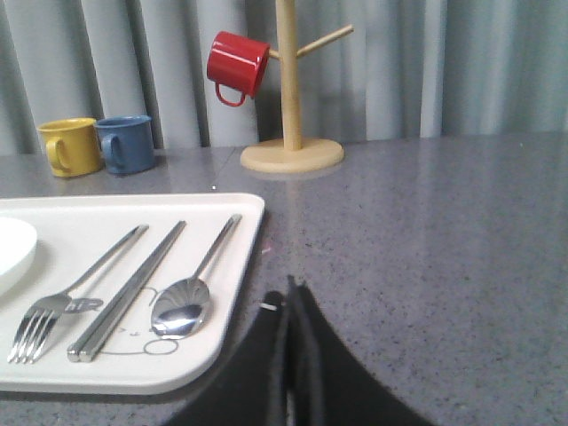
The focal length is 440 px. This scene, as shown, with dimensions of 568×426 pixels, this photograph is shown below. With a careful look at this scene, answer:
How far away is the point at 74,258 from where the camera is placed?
0.374 metres

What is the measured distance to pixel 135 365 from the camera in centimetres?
24.8

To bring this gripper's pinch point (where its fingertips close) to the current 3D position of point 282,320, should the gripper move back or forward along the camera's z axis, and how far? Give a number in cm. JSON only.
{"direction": "back", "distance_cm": 2.2}

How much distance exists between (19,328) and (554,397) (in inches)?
11.71

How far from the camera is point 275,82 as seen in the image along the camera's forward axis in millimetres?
696

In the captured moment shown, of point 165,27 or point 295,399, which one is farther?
point 165,27

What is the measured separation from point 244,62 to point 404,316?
0.399 metres

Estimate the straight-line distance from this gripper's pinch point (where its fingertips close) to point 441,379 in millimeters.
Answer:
148

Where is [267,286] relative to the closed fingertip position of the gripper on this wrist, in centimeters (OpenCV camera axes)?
(-1.3, 2.9, 20.2)

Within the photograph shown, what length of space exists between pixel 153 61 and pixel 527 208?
0.552 meters

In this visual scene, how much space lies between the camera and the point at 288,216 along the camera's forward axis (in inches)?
17.05

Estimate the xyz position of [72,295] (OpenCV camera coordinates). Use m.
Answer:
(-0.151, 0.068, 0.319)

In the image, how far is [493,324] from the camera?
26.4 cm

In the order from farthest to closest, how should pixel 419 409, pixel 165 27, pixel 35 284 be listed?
pixel 165 27 → pixel 35 284 → pixel 419 409

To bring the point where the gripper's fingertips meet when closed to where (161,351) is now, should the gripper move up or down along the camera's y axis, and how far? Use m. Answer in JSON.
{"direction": "down", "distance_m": 0.055}

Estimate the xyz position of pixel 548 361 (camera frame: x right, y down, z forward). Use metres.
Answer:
(0.141, 0.084, 0.233)

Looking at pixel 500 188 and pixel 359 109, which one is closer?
pixel 500 188

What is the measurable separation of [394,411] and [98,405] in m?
0.210

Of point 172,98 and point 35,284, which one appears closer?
point 35,284

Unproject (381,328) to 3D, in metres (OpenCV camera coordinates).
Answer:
(0.061, 0.077, 0.266)

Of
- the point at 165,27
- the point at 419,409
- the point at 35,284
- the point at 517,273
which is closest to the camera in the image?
the point at 419,409

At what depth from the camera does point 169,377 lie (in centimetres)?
22.0

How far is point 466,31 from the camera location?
2.119ft

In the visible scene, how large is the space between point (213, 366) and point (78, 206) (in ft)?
1.028

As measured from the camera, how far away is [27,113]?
2.426ft

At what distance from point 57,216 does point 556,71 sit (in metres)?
0.705

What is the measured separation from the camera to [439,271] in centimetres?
32.2
